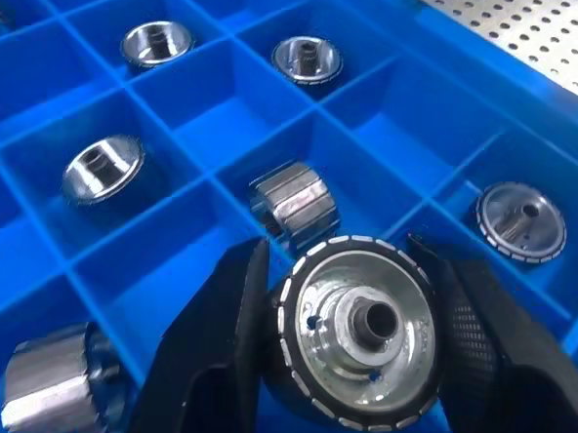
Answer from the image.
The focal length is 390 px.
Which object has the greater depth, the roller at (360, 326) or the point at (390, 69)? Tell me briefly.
The point at (390, 69) is further away.
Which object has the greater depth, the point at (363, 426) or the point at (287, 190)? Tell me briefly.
The point at (287, 190) is further away.
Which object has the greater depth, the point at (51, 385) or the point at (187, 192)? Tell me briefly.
The point at (187, 192) is further away.
